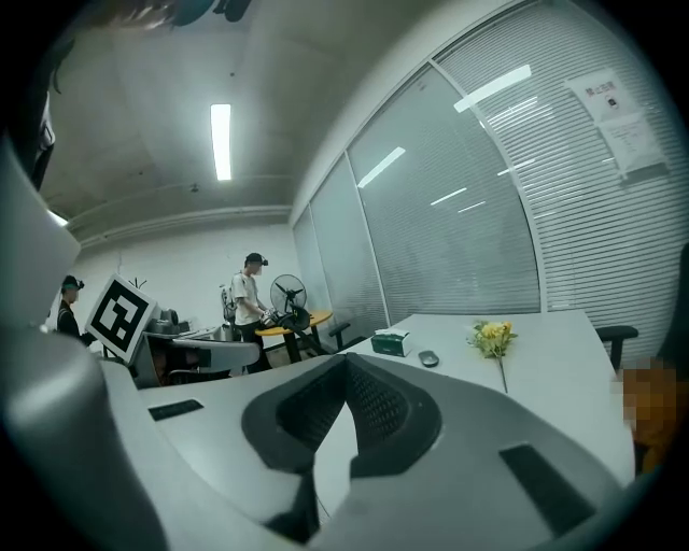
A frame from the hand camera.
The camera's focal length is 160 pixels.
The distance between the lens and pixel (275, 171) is 267 centimeters.
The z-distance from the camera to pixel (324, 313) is 190 centimeters.
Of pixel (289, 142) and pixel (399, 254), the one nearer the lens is pixel (399, 254).
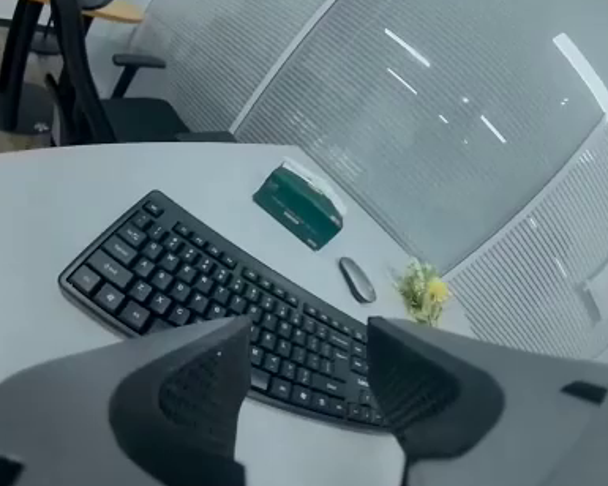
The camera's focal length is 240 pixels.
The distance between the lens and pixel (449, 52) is 58 centimeters.
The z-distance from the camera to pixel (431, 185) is 77 centimeters.
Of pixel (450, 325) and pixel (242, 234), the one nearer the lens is pixel (242, 234).
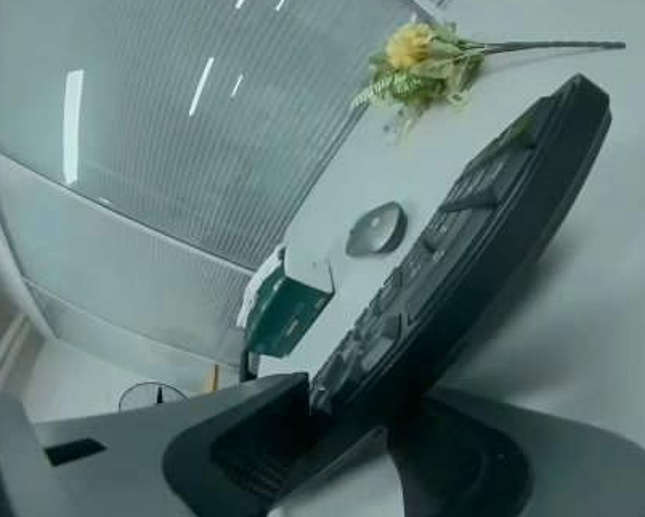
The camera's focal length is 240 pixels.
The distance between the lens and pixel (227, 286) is 108 centimeters.
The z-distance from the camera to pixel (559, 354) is 8 centimeters.
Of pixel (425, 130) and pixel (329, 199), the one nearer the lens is pixel (425, 130).
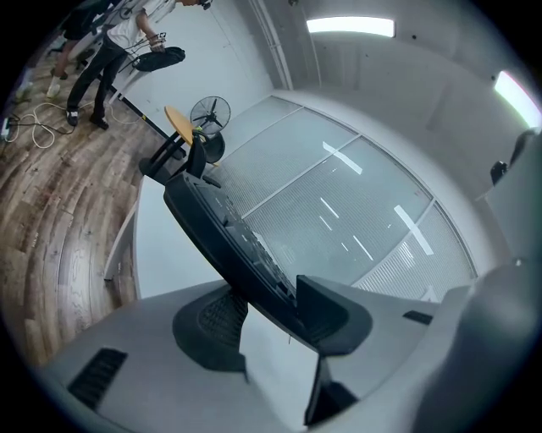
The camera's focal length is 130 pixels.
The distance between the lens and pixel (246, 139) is 174 centimeters.
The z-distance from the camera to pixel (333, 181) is 113 centimeters.
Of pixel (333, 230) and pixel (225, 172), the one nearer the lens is pixel (333, 230).
